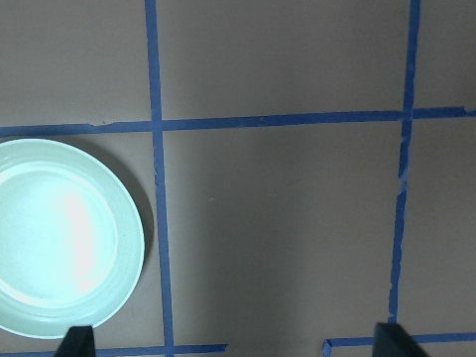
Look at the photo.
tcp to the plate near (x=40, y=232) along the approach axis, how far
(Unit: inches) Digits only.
11.9
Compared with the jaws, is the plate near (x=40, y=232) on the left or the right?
left
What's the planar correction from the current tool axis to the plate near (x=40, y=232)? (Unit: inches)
7.0 left, 1.3 down
